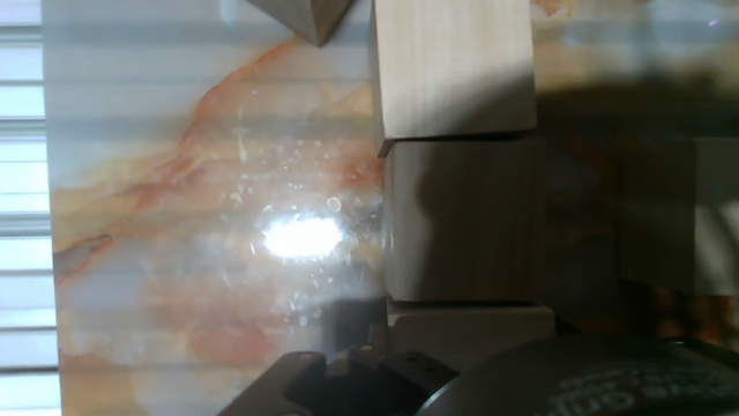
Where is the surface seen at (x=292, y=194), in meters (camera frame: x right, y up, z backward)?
(-0.041, 0.008, -0.253)

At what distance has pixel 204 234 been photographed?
250 millimetres

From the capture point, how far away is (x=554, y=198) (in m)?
0.258

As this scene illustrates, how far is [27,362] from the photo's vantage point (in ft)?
0.810

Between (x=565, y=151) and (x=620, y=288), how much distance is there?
7.2 centimetres

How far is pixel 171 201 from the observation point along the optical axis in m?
0.250

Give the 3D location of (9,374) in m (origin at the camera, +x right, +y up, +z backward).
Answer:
(-0.174, -0.078, -0.247)

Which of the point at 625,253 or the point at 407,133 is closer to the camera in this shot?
the point at 407,133

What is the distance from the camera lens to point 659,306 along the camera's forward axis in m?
0.258

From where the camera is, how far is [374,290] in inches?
9.96

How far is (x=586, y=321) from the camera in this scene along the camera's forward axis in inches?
10.10

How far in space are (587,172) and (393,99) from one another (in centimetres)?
11.8

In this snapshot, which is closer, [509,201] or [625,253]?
[509,201]

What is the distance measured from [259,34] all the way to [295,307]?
0.134 meters

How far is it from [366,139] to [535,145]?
8.6 cm

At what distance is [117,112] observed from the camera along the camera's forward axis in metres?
0.250

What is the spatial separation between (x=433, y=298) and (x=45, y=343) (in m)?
0.188

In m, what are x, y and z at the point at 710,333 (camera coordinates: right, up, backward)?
(0.165, -0.061, -0.259)

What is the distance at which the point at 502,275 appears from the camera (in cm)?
19.7

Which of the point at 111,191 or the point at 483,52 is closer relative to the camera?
the point at 483,52

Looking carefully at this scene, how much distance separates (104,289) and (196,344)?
0.051 m
